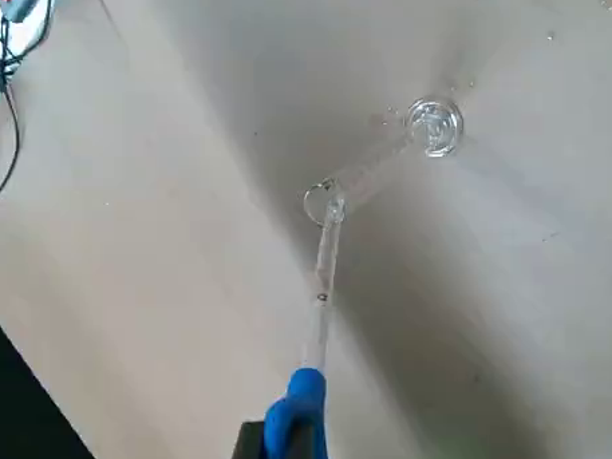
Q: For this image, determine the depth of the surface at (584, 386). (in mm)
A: 543 mm.
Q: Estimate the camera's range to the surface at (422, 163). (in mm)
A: It's about 544 mm away.
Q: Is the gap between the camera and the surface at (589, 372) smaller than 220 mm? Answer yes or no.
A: No.
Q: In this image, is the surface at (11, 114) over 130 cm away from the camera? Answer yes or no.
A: No.
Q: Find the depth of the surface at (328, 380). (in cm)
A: About 72.9 cm from the camera.
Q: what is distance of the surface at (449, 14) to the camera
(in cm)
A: Approximately 47.9 cm.
